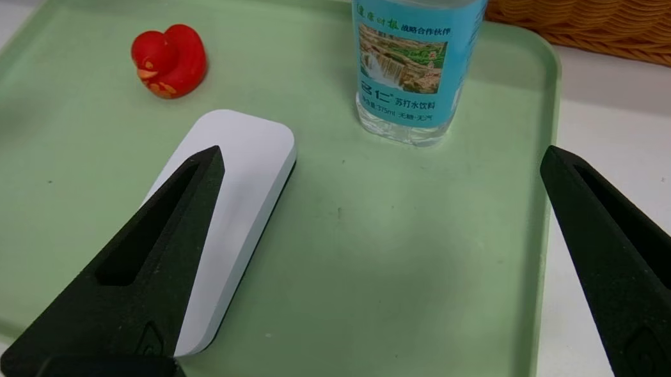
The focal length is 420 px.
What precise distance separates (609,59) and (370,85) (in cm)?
17.8

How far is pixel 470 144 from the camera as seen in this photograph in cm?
24.8

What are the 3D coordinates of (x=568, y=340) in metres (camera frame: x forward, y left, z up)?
(0.199, -0.113, -0.074)

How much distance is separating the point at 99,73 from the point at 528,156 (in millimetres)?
296

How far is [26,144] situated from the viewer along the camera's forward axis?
27.7 centimetres

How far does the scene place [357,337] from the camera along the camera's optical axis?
20.8 cm

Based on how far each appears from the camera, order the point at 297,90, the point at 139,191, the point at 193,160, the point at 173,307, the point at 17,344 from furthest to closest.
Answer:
1. the point at 297,90
2. the point at 139,191
3. the point at 193,160
4. the point at 173,307
5. the point at 17,344

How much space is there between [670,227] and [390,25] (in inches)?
7.40

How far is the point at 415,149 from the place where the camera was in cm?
25.0

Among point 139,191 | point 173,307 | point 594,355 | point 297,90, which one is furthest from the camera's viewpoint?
point 297,90

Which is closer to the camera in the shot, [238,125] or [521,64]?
[238,125]

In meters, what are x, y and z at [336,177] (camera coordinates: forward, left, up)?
(0.246, 0.000, 0.006)

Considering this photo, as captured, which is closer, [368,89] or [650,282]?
[650,282]

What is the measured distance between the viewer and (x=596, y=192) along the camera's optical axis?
0.096 m

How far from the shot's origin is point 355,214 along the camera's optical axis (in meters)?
0.235

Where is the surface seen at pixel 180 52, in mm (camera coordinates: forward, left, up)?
(269, 101, 89)

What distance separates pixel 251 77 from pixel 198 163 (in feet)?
0.627

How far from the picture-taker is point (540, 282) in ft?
0.677

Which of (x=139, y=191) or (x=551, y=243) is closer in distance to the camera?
(x=551, y=243)

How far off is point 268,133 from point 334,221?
6.1 cm

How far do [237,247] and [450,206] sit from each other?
11.7cm

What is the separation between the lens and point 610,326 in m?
0.083

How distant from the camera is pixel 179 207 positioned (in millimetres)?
93
